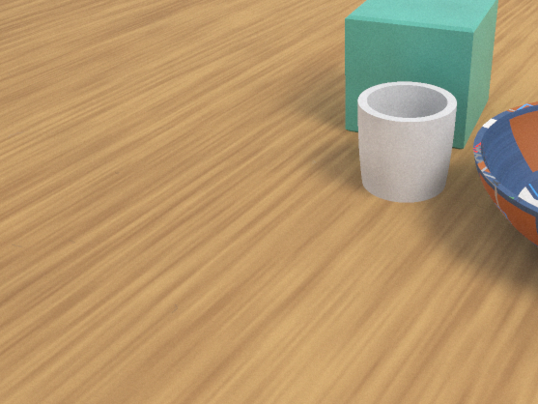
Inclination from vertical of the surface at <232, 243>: 90 deg
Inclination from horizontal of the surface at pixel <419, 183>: 85 deg
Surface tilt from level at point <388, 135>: 89 deg
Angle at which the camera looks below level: 32 deg
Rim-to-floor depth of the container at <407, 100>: 30 millimetres
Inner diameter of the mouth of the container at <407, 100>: 29 millimetres
